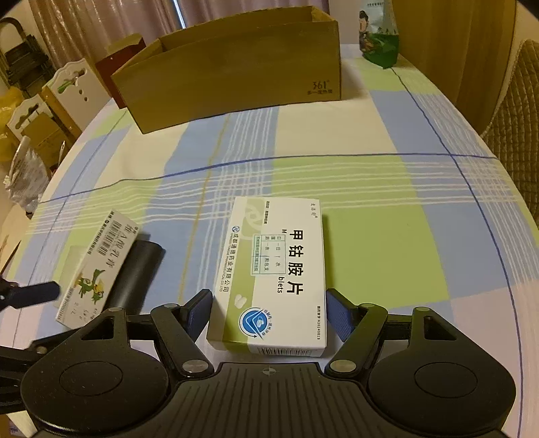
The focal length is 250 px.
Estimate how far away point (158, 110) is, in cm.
33.8
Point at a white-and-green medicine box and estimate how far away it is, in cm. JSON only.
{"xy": [273, 273], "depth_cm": 14.3}
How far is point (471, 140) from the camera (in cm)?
25.0
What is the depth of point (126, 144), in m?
0.371
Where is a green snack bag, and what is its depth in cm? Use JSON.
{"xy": [379, 37], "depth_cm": 33.7}
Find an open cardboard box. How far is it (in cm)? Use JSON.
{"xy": [236, 74], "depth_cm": 29.7}
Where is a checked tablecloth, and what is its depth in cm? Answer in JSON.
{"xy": [371, 236], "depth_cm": 20.4}
